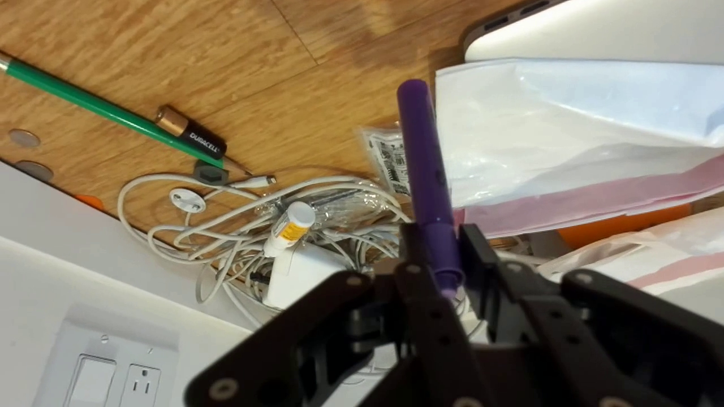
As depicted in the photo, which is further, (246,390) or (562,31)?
(562,31)

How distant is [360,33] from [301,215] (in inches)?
6.23

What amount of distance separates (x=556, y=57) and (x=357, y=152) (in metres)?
0.15

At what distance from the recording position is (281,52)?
24.5 cm

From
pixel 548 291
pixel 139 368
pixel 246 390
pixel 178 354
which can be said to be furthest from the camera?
pixel 178 354

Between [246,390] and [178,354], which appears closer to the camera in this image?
[246,390]

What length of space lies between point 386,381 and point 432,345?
12 millimetres

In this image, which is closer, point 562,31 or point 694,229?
point 562,31

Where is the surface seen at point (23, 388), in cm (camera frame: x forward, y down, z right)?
(29.9, 13.1, -24.6)

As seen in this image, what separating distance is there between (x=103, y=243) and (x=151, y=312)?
0.08m

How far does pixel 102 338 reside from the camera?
0.36m

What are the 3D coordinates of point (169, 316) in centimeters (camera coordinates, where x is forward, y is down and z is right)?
(42.1, 11.1, -19.8)

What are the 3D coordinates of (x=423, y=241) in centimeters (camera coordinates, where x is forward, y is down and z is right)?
(15.0, 1.3, 2.1)

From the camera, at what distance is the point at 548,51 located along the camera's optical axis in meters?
0.23

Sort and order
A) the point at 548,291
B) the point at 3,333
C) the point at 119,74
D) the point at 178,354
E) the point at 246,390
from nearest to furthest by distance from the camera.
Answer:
1. the point at 246,390
2. the point at 548,291
3. the point at 119,74
4. the point at 3,333
5. the point at 178,354

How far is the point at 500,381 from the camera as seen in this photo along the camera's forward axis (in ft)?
0.28

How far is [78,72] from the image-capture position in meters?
0.26

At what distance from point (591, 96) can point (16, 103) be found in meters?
0.36

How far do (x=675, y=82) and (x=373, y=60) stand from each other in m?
0.17

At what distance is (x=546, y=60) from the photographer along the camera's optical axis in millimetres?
229

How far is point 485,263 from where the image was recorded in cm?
13.5

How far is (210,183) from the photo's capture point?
343 millimetres

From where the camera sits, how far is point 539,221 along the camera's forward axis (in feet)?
0.93
